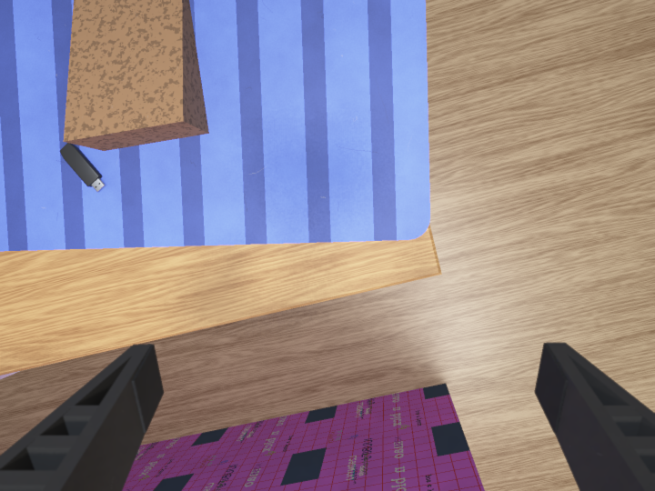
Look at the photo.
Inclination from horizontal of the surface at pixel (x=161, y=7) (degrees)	21
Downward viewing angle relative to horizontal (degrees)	83
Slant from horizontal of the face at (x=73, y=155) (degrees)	1
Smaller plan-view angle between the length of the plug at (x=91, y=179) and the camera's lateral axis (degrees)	49
